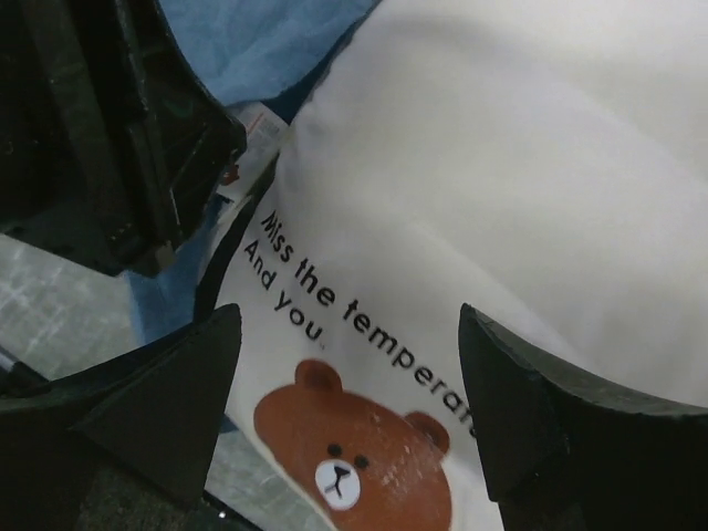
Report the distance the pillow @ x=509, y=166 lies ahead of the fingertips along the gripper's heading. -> Close to 0.050 m.
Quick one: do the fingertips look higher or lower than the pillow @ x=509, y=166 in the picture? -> In the picture, the fingertips appear lower than the pillow @ x=509, y=166.
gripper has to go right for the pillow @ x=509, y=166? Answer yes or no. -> yes
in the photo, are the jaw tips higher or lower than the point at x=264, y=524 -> In the photo, the jaw tips appear higher than the point at x=264, y=524.
